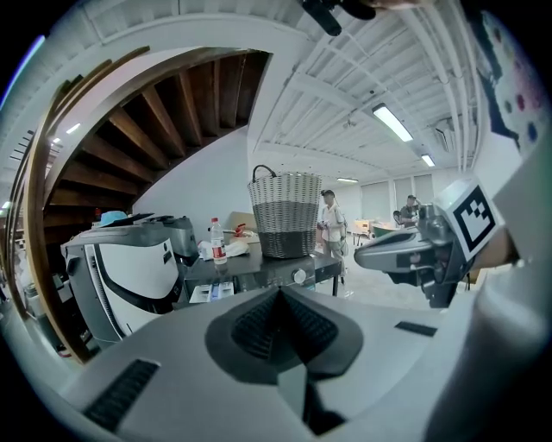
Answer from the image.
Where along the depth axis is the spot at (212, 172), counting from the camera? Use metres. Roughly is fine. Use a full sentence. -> Judging by eye, the spot at (212, 172) is 1.6 meters from the camera.
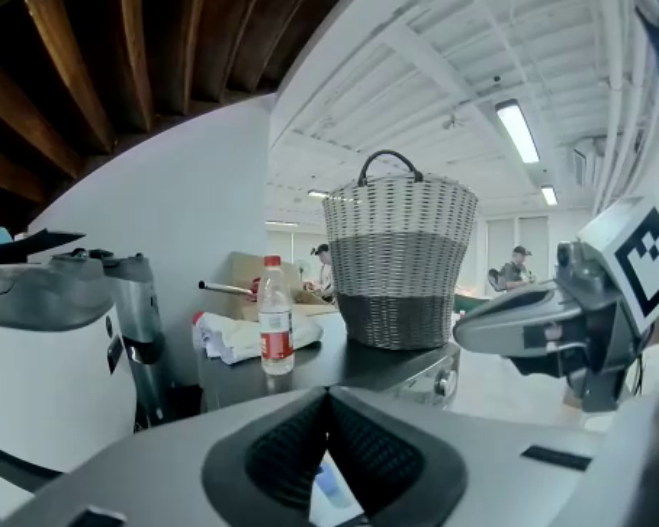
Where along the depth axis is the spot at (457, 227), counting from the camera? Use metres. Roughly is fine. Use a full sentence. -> Judging by eye, the spot at (457, 227) is 0.5 meters from the camera.
